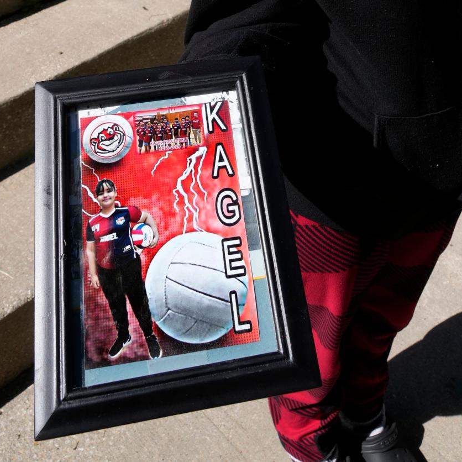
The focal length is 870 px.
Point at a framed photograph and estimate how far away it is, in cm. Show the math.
Location: (161, 248)
Edges: (161, 415), (164, 69)
Span in pixels = √((164 - 161)² + (415 - 69)²) = 346 px
Real span ≈ 43.1 cm
Distance from the camera = focal length · real span / span in pixels = 870 · 43.1 / 346 = 108.4 cm
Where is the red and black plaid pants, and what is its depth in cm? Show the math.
Location: (351, 324)
Edges: (302, 460), (384, 240)
Span in pixels = √((384 - 302)² + (460 - 240)²) = 235 px
Real span ≈ 43.6 cm
Distance from the camera = focal length · real span / span in pixels = 870 · 43.6 / 235 = 161.4 cm
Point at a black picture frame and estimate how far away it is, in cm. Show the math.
Location: (59, 261)
Edges: (152, 417), (163, 68)
Span in pixels = √((163 - 152)² + (417 - 68)²) = 349 px
Real span ≈ 43.0 cm
Distance from the camera = focal length · real span / span in pixels = 870 · 43.0 / 349 = 107.2 cm
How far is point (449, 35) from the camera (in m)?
1.26
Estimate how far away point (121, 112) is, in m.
1.12
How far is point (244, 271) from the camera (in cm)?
110.0
